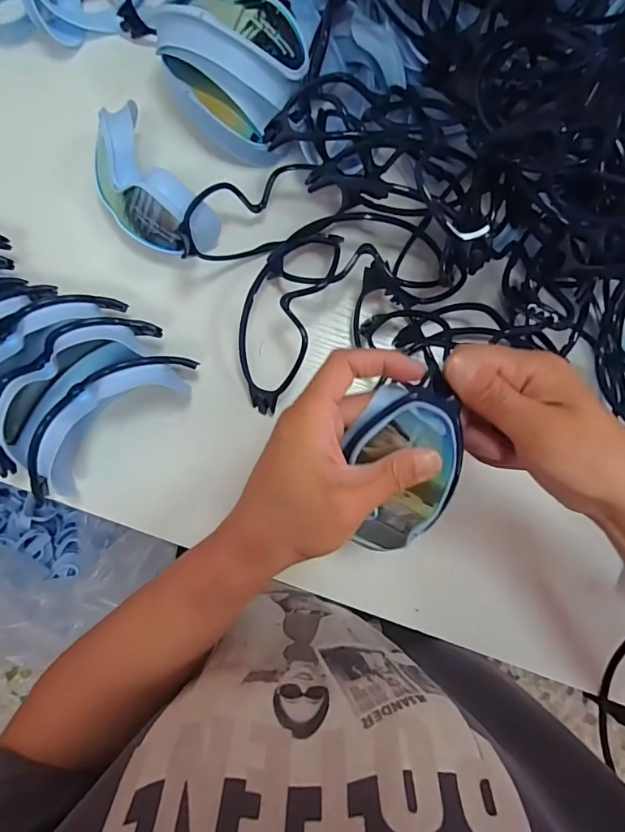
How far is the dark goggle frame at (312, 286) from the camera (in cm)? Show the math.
Edge pixels: (330, 234), (254, 408)
Physical size ≈ 14.9 cm
Size in pixels = √((330 - 254)² + (408 - 234)²) = 190 px
Focal length ≈ 470 px
Distance from the camera = focal length × physical size / size in pixels = 470 × 14.9 / 190 = 36.9 cm
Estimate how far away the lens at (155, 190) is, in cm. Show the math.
Edge pixels: (101, 109), (205, 252)
Physical size ≈ 13.8 cm
Size in pixels = √((205 - 101)² + (252 - 109)²) = 177 px
Distance from the camera = focal length × physical size / size in pixels = 470 × 13.8 / 177 = 36.6 cm
